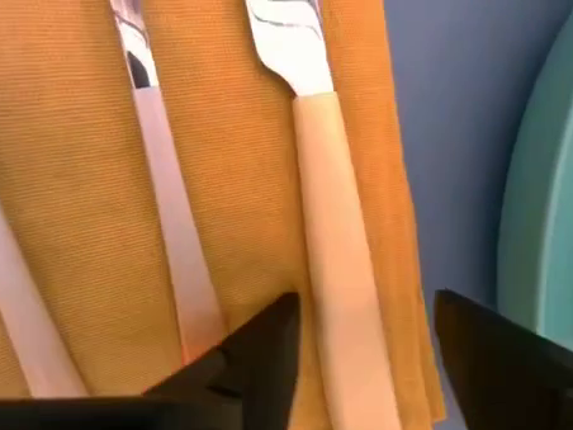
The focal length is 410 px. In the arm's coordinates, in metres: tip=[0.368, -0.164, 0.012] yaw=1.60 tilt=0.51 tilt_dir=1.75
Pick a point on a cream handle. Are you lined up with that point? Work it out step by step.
Cream handle: pixel (342, 305)
Going straight down, the gripper lands at: (364, 304)
Gap right in the picture ~ -0.007 m
Gap up in the picture ~ 0.002 m
Picture right, in the arm's axes = (cos(yaw), sin(yaw)) = (cos(1.60), sin(1.60)) = (-0.029, 1.000)
Picture up, in the arm's axes = (-sin(yaw), cos(yaw)) = (-1.000, -0.029)
Move = gap right * picture right + gap up * picture up = -0.007 * (-0.029, 1.000) + 0.002 * (-1.000, -0.029) = (-0.002, -0.007) m
Goal = tip + move = (0.368, -0.164) + (-0.002, -0.007) = (0.366, -0.171) m
Length of the move = sqrt((-0.002)**2 + (-0.007)**2) = 0.007 m
Lined up (within 0.02 m)? 0.007 < 0.02, so yes
